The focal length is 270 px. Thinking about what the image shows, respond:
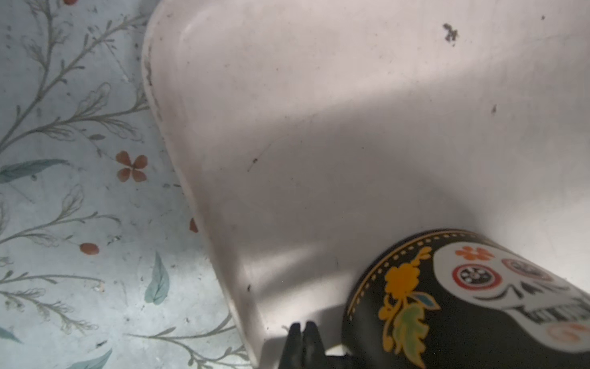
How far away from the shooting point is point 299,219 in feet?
0.424

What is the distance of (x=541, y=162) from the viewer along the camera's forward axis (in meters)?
0.133

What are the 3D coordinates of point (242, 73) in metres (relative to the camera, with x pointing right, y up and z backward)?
(-0.022, 0.043, -0.114)

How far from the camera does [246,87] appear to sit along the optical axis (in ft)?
0.377

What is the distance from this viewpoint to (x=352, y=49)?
0.377ft

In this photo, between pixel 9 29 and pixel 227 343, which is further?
pixel 227 343

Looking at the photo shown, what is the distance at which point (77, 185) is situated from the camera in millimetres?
122

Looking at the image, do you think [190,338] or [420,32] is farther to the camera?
[190,338]

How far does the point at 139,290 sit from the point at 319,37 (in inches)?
5.43

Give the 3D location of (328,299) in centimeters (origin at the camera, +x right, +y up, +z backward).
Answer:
(1.7, -5.6, -14.0)

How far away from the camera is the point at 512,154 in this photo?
0.131 meters

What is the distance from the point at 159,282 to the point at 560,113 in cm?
21.0

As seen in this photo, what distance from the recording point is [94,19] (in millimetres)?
109

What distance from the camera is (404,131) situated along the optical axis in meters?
0.124

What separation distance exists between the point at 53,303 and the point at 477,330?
0.586 feet

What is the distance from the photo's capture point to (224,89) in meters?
0.114

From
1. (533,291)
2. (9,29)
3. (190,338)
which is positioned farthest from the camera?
(190,338)

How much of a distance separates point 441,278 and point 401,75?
0.267 ft

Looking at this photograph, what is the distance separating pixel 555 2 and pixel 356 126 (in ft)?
0.334

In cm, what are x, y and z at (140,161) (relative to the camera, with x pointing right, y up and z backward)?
(-6.8, 1.0, -12.1)

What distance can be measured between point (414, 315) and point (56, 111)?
0.527 feet

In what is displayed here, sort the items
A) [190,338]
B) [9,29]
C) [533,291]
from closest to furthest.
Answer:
1. [533,291]
2. [9,29]
3. [190,338]

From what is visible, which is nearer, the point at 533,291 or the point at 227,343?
the point at 533,291
